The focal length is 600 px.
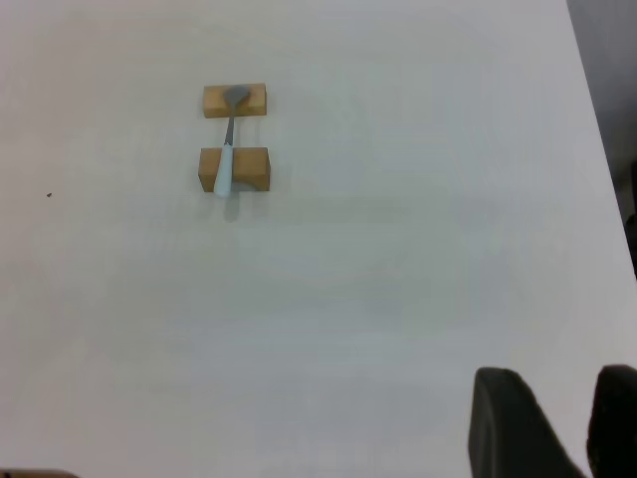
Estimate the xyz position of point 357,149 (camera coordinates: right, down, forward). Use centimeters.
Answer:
(4.3, -9.1, 58.3)

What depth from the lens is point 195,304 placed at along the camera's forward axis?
50.5cm

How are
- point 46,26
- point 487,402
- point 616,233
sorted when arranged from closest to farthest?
point 487,402 < point 616,233 < point 46,26

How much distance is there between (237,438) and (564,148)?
400 millimetres

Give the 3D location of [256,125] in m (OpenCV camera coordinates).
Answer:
(-0.056, -0.117, 0.599)

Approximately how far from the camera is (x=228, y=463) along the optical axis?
444 millimetres

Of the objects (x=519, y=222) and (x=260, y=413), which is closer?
(x=260, y=413)

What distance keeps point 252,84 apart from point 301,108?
5.5cm

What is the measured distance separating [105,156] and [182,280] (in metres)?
0.157

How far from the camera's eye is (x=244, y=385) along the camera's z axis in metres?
0.472

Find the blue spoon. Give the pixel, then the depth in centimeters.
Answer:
(227,149), 53.9 centimeters

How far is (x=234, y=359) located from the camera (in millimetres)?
482

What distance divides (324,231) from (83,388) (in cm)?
23.5

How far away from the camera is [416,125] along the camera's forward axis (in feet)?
1.959

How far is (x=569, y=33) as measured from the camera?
25.88 inches

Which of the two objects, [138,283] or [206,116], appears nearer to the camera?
[138,283]

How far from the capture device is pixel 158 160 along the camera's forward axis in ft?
1.896

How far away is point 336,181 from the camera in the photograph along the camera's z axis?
56.5cm
